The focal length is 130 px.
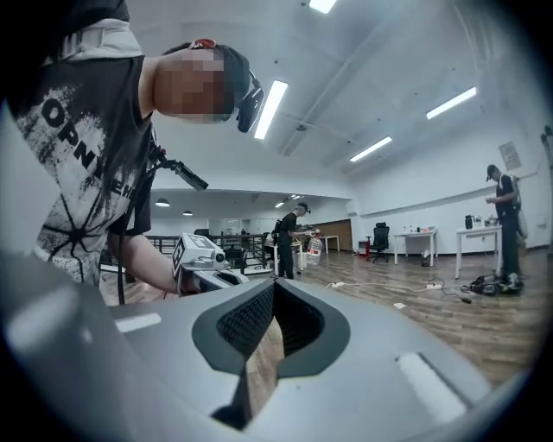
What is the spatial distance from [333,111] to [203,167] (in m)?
3.22

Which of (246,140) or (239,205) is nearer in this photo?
(246,140)

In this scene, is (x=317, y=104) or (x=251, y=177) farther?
(x=251, y=177)

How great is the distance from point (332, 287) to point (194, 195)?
4977 millimetres

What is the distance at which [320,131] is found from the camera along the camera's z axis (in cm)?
276.9

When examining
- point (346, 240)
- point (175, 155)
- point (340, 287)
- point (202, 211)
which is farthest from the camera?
point (346, 240)

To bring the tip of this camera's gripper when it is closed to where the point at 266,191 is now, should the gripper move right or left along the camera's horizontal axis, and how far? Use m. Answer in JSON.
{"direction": "left", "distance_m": 0.212}

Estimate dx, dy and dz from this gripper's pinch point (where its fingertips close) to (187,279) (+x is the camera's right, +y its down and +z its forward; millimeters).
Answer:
(-144, 54, 81)

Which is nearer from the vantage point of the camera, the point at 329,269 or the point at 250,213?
the point at 329,269

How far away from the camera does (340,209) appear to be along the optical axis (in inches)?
194.38

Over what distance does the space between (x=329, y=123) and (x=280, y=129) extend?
1157mm

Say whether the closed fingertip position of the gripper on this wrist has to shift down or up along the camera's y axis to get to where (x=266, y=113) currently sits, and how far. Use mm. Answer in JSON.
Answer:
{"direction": "up", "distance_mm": 1595}

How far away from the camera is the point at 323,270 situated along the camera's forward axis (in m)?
2.92

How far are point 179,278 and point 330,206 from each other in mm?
5634

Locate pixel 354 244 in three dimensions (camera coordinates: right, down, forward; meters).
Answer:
(2.998, 1.049, 4.432)

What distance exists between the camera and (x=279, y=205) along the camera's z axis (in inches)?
198.71

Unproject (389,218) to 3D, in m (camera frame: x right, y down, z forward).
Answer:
(3.517, 0.060, 3.283)

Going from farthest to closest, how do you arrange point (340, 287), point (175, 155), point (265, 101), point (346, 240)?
point (346, 240)
point (175, 155)
point (340, 287)
point (265, 101)

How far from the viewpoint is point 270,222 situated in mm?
5078

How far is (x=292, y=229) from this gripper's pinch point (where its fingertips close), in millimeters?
2241

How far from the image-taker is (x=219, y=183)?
2.97 meters

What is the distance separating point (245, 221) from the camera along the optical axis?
4810mm

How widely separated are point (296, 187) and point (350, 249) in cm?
332.6

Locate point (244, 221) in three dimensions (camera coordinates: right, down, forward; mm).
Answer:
(-1151, 168, 4798)

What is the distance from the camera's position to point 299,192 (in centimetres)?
367.9

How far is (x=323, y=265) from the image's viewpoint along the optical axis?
338.1 cm

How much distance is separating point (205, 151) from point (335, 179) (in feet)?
13.63
